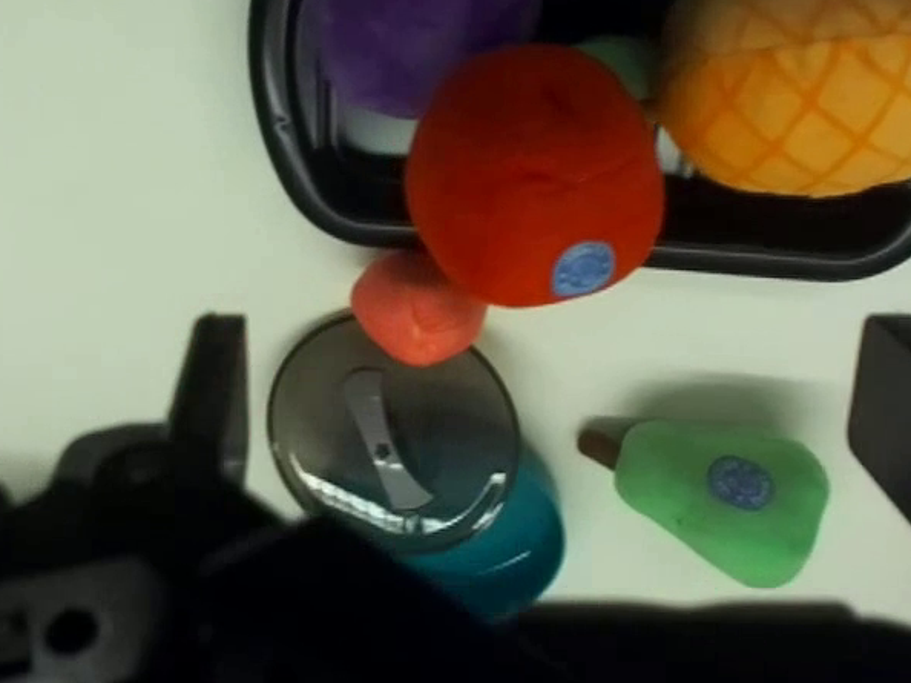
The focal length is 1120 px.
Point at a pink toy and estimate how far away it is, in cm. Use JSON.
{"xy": [417, 307], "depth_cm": 41.9}
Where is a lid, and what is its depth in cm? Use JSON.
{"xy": [399, 445], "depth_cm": 47.1}
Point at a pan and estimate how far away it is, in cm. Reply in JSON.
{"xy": [517, 544], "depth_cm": 51.5}
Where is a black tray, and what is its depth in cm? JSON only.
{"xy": [769, 257], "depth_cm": 41.0}
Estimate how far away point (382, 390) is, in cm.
47.4
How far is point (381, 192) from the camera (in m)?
0.432
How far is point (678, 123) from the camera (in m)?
0.355
